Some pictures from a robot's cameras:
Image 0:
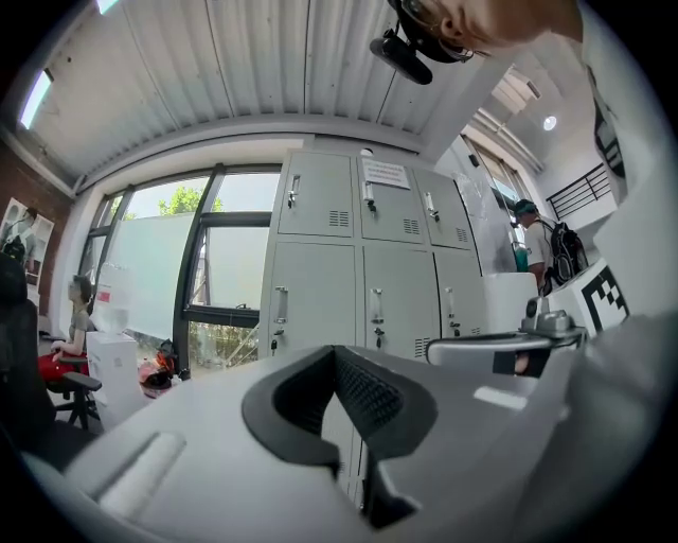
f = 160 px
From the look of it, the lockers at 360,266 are 51.4 cm from the camera.
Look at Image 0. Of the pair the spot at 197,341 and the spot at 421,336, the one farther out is the spot at 197,341.
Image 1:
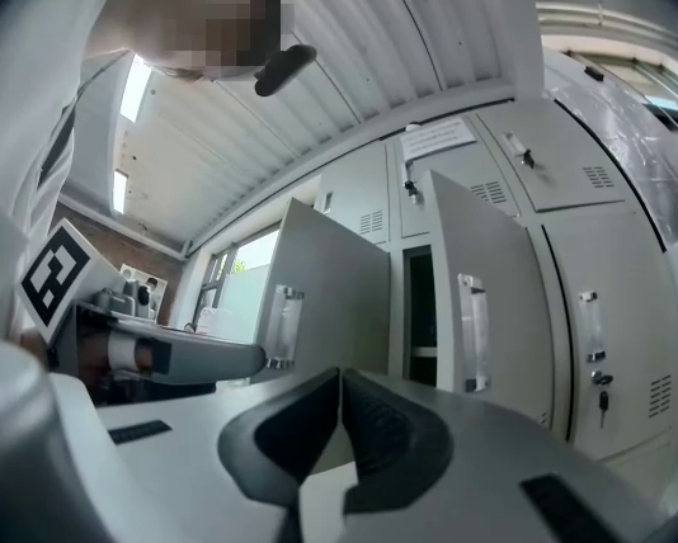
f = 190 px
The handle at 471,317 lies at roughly 15.1 cm from the camera.
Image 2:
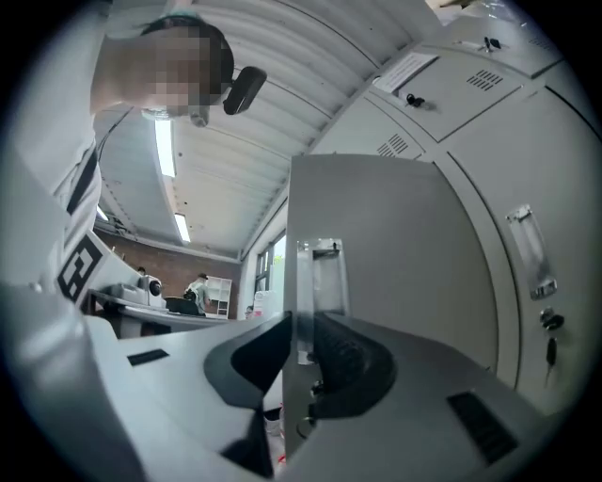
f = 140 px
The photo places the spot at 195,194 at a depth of 212.3 cm.
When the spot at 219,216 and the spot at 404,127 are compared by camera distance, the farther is the spot at 219,216.
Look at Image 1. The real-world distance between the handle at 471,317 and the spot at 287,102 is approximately 196.6 cm.
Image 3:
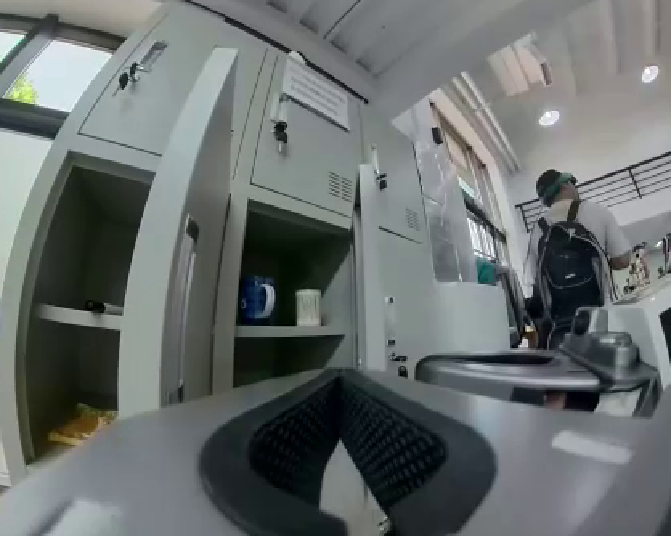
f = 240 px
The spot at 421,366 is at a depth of 13.8 cm.
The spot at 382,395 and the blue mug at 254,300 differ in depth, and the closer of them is the spot at 382,395.
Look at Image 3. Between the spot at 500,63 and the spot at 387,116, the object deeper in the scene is the spot at 500,63.
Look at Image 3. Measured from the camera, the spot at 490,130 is 468.3 cm away.
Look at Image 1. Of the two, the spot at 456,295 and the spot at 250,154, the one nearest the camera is the spot at 456,295.
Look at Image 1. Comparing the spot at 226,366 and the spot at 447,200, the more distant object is the spot at 447,200.
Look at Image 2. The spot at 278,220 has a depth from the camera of 249.7 cm.
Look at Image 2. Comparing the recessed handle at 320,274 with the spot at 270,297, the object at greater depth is the spot at 270,297.
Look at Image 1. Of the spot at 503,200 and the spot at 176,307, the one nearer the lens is the spot at 503,200.
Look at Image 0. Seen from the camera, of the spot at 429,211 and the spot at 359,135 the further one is the spot at 359,135.
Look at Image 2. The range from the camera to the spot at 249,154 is 165.3 cm.
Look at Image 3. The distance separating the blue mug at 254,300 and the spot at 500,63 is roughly 566.7 cm.
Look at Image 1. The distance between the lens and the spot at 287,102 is 129.5 cm.
